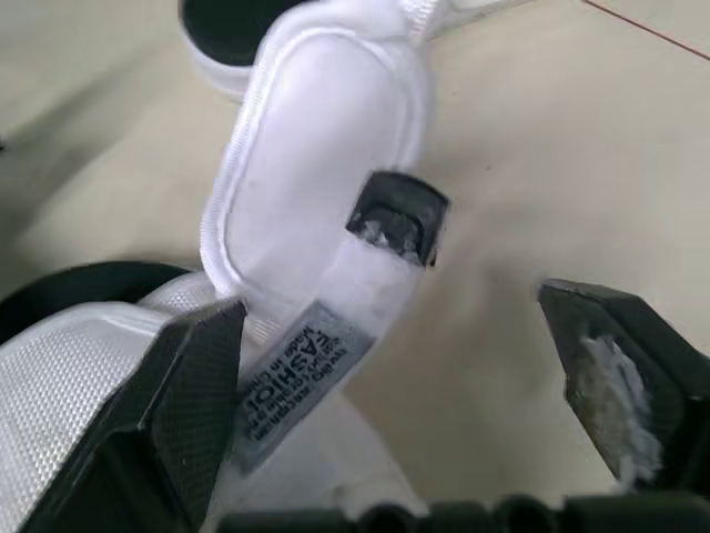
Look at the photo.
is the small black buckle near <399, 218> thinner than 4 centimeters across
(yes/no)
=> yes
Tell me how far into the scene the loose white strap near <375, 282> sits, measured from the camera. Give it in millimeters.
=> approx. 86 millimeters
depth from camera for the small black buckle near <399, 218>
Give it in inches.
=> approx. 3.5 inches
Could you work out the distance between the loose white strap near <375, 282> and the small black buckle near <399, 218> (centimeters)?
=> approx. 1.4 centimeters
